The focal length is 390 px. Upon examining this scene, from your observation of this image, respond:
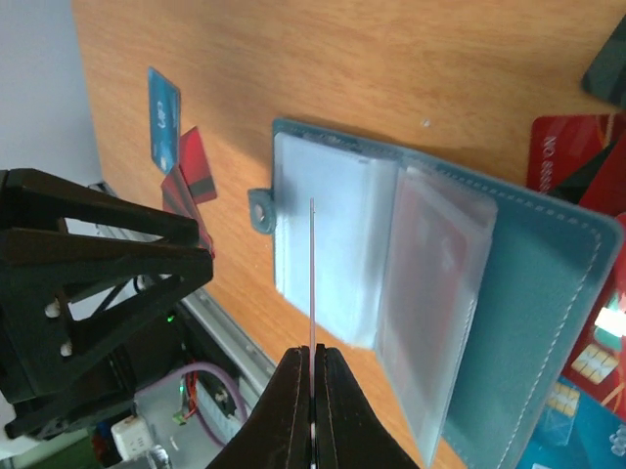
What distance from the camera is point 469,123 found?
12.8 centimetres

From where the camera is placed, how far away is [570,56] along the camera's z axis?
0.336 ft

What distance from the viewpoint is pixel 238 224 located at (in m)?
0.27

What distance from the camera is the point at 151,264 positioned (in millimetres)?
152

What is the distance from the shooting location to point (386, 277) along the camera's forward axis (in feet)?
0.54

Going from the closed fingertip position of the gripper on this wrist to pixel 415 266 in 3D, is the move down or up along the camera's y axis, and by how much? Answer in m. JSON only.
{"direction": "up", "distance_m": 0.022}

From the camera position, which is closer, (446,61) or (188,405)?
(446,61)

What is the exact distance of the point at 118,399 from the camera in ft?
1.14

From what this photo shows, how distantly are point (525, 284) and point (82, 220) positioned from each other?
0.17 m

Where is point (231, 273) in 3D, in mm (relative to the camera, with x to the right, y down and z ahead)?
(-61, 32, 300)

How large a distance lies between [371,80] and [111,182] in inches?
17.32

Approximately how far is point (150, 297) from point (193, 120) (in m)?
0.16

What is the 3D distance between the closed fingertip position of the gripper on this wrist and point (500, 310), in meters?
0.07

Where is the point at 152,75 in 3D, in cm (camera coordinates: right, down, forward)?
(-12.6, -12.5, 30.5)

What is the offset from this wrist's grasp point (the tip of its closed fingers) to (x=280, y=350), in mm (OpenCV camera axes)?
(-22, 51, 179)

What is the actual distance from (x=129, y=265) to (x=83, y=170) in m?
0.51

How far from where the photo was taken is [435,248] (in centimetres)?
12.2

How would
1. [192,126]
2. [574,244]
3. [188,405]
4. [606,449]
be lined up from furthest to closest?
[188,405]
[192,126]
[606,449]
[574,244]

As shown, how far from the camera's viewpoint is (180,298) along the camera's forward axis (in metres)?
0.17

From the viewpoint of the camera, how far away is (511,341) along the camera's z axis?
12.0cm

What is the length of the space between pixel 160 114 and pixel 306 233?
19.6cm

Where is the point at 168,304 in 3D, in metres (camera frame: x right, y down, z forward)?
(-0.062, 0.032, 0.168)

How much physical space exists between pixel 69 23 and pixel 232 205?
396mm

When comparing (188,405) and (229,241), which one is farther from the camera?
(188,405)

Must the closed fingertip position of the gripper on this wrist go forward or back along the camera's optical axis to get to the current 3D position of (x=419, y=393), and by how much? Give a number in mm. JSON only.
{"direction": "forward", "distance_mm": 43}

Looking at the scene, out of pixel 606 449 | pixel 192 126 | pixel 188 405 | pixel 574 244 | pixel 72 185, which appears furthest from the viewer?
pixel 188 405
